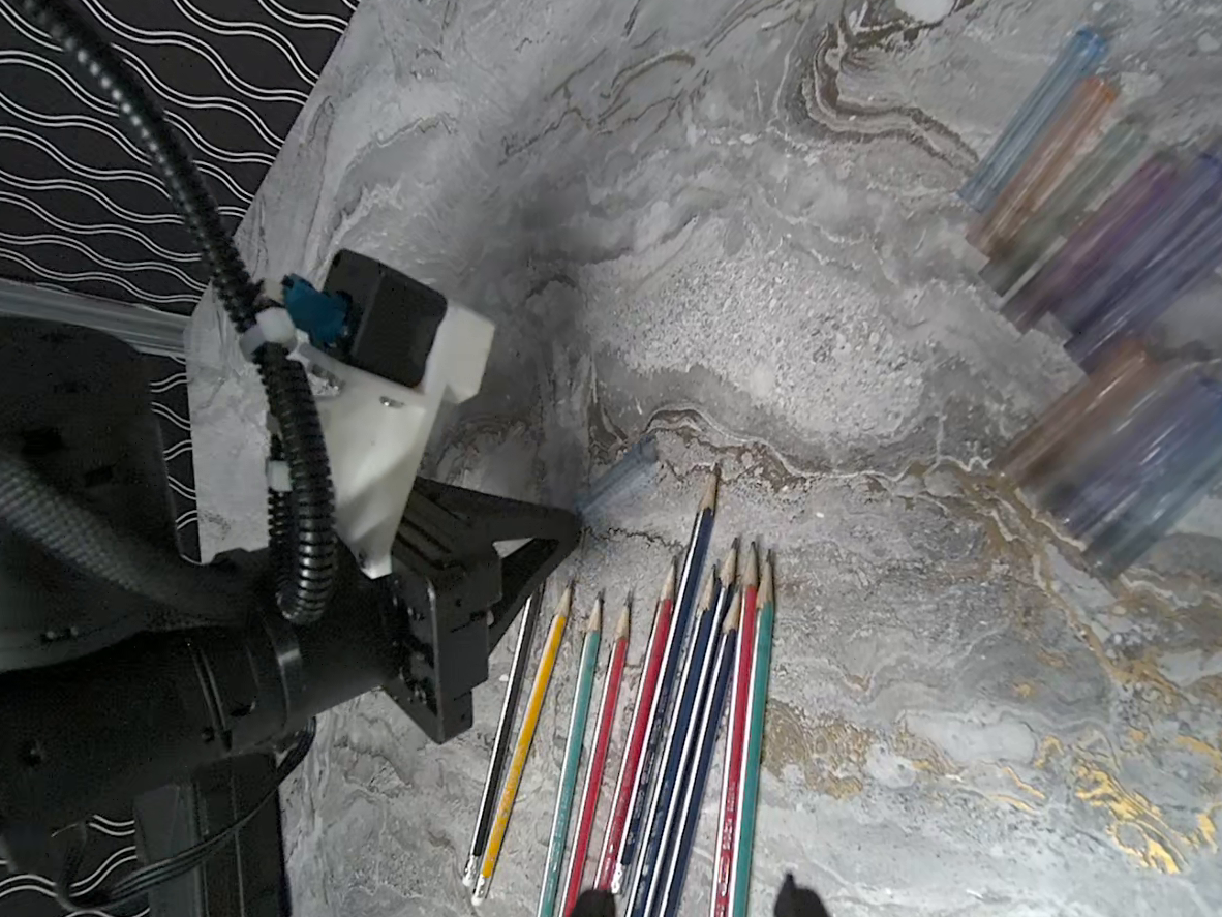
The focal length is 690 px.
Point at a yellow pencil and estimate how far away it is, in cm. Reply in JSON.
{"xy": [563, 609], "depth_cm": 33.4}
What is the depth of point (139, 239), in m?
0.701
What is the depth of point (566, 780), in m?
0.329
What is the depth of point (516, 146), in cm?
36.8
